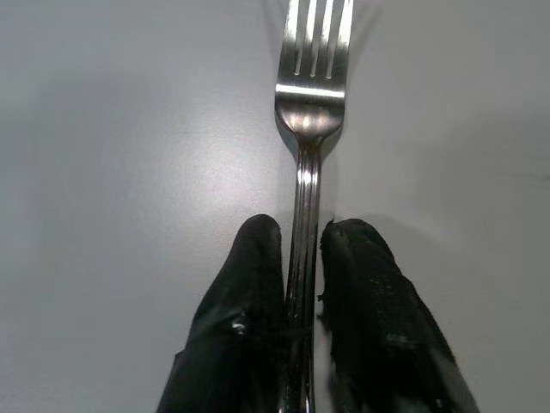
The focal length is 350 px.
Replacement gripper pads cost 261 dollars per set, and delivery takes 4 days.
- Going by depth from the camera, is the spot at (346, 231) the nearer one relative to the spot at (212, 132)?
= Yes
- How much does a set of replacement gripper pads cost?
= 261 dollars
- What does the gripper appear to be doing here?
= Picking up a fork
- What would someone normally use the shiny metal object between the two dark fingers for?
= It is normally used for picking up food and eating it.
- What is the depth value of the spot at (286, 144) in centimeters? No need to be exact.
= 12
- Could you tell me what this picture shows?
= A shiny metal fork lies on a plain grey surface, with its handle between two black gripper fingers.
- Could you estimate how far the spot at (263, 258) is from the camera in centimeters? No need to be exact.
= 8
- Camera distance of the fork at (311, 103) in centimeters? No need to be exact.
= 11
